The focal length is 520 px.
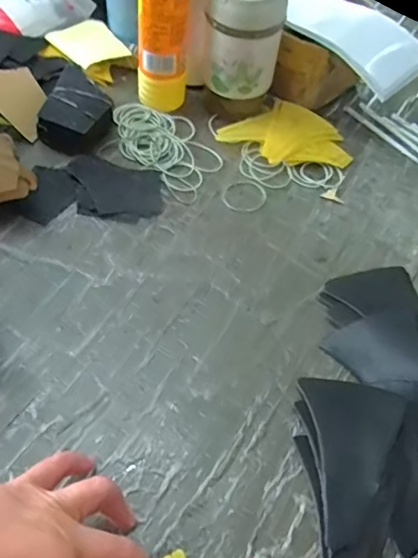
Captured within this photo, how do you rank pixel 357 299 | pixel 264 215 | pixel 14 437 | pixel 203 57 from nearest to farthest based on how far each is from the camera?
pixel 14 437
pixel 357 299
pixel 264 215
pixel 203 57

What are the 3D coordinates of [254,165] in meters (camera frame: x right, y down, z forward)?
(0.050, -0.124, 0.559)

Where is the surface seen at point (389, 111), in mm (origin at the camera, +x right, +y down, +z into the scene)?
(222, -205, 630)

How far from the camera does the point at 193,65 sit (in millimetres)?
590

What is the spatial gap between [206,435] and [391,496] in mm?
140

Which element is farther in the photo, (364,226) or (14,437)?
(364,226)

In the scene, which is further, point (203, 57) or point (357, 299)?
point (203, 57)

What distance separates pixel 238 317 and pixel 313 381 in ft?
0.277

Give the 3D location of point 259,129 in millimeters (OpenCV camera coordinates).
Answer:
(57, -168, 580)

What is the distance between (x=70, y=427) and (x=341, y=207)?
1.120 feet

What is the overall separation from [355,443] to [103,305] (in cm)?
23.4

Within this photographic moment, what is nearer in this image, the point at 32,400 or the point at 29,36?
the point at 32,400

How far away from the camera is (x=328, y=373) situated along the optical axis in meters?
0.436

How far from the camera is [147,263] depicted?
485 mm

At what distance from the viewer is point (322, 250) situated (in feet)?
1.669

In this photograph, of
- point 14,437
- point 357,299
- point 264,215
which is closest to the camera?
point 14,437

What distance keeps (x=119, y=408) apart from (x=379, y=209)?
0.335 metres

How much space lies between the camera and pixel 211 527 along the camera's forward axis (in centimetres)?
36.3

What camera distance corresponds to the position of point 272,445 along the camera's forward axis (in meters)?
0.399

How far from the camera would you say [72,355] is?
42.5cm

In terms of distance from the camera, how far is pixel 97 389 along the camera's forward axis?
410 millimetres

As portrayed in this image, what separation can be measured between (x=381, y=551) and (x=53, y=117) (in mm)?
475

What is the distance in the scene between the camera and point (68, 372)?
1.363 feet
